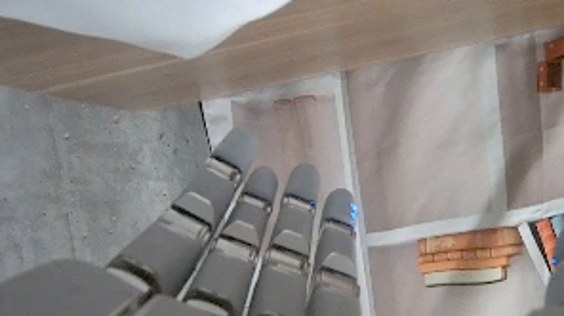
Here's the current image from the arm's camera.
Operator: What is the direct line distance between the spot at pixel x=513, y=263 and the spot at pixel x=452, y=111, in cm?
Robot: 19.5 cm
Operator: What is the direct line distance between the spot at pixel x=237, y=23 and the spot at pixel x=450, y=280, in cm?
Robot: 46.0 cm
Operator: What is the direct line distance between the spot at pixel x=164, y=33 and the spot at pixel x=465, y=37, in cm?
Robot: 37.6 cm
